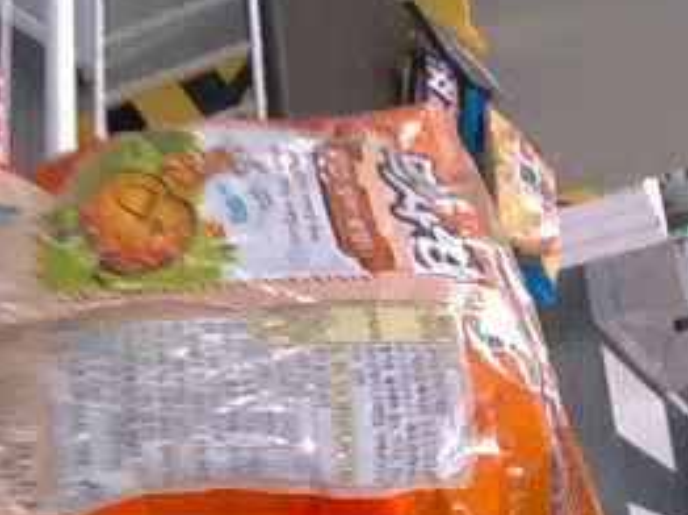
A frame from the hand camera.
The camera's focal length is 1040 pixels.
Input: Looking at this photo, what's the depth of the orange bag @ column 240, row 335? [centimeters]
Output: 29.0 cm
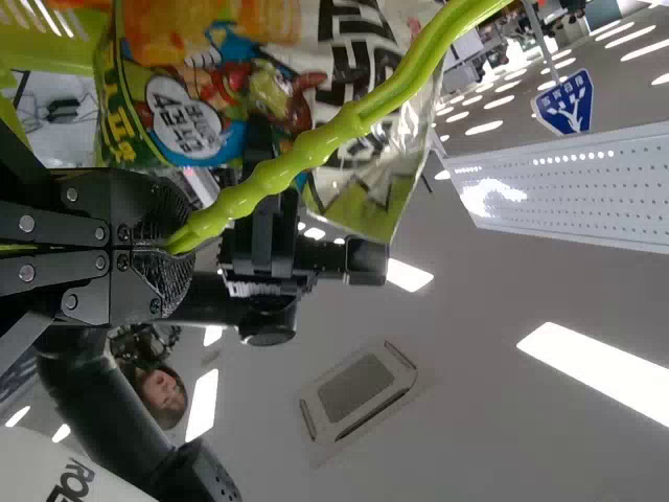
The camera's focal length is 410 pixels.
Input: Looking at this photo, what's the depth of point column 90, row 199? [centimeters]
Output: 14.2 cm
